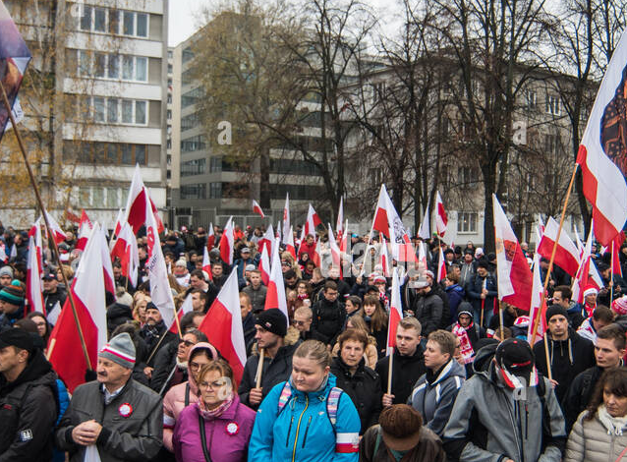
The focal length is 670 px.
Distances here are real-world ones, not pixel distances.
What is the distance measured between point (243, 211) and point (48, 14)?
32.1 m

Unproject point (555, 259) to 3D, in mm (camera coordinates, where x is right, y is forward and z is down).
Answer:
(2944, 7888, 338)

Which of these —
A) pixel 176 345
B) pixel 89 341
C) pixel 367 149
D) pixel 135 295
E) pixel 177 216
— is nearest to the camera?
pixel 89 341

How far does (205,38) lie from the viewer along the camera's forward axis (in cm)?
5261

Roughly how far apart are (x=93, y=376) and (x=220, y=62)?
4767 centimetres

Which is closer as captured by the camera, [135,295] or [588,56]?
[135,295]

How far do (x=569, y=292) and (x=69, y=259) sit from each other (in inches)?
403

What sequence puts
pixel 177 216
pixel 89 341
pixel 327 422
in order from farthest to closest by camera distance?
pixel 177 216
pixel 89 341
pixel 327 422

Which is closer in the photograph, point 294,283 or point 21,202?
point 294,283

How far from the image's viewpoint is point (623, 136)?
19.4 ft

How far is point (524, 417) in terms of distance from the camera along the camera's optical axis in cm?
382

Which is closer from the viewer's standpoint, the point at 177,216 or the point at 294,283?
the point at 294,283

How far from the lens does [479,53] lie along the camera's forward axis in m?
27.4

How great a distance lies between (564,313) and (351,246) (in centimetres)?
1844

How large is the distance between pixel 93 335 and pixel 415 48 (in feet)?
94.8

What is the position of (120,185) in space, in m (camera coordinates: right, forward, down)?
(-10.65, 39.01, -2.41)

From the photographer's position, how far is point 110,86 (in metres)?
33.4

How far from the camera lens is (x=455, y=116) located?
102 feet

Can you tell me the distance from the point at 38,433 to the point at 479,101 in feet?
89.7

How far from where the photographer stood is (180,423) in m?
4.46

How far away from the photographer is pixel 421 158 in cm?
3182

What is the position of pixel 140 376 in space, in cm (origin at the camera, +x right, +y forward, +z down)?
(-154, 602, 131)

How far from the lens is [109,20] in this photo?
3282 centimetres
